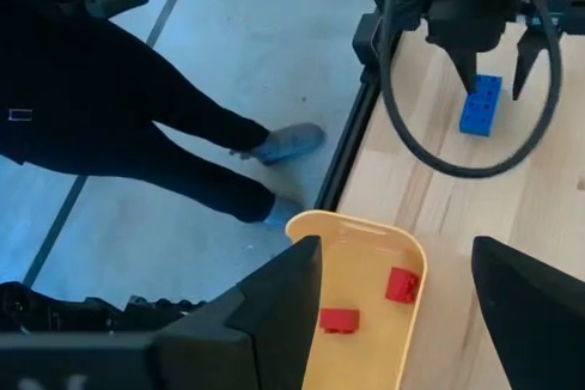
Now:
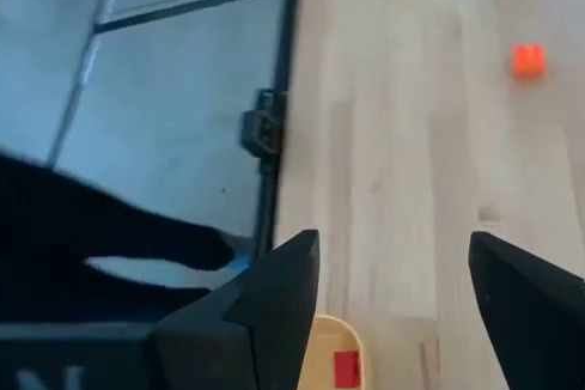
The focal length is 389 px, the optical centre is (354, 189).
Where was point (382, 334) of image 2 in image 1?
[441, 266]
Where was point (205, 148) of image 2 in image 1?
[296, 53]
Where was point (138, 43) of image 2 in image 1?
out of view
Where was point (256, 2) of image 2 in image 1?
out of view
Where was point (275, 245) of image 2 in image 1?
[359, 155]
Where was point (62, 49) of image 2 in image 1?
out of view
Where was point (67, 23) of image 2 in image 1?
out of view
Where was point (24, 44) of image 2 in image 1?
out of view
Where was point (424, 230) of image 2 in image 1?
[514, 181]
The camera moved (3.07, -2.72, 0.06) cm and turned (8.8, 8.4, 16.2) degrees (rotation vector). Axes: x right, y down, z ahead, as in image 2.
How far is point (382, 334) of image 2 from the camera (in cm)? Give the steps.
Match in image 1: (441, 266)
Lens distortion: small
With the camera's turn undone = (441, 266) rotated by (-8.8, -8.4, -16.2) degrees = (412, 307)
Disparity in x = 412 − 382 = 30 px
Pixels from centre = 412 − 354 = 58 px
Depth = (focal length × move right − pixels from centre × move ahead) / disparity = (389 × 3.07 − 58 × 0.06) / 30 = (1194.23 − 3.48) / 30 = 1190.75 / 30 = 39.7 cm
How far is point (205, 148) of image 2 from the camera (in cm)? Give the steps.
Match in image 1: (296, 53)
Lens distortion: small
With the camera's turn undone = (296, 53) rotated by (-8.8, -8.4, -16.2) degrees = (212, 142)
Disparity in x = 212 − 205 = 7 px, too small to triangulate
Estimated depth ≈ 159.5 cm
